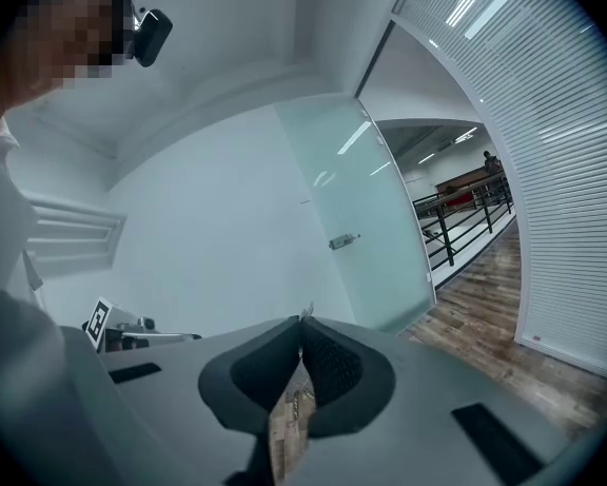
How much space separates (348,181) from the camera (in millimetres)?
1215

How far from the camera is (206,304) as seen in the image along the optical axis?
3.672 feet

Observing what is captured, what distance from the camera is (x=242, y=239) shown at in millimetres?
1160

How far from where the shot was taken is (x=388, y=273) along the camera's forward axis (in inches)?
49.50

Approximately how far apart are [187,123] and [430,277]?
2.977m

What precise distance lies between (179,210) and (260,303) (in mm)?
1043

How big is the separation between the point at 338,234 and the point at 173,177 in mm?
1566

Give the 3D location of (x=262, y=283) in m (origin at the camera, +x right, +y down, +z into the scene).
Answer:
(-0.303, 0.303, 1.156)

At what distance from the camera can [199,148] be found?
1183 mm

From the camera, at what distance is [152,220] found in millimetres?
1116

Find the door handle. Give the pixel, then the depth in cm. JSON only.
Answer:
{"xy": [344, 243], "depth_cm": 116.2}

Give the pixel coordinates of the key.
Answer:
[309, 311]

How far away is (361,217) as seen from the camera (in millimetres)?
1222

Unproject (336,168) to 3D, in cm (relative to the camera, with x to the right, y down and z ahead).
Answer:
(27.3, -60.9, 120.6)

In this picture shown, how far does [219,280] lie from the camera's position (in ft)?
3.724

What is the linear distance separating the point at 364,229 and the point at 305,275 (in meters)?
0.590
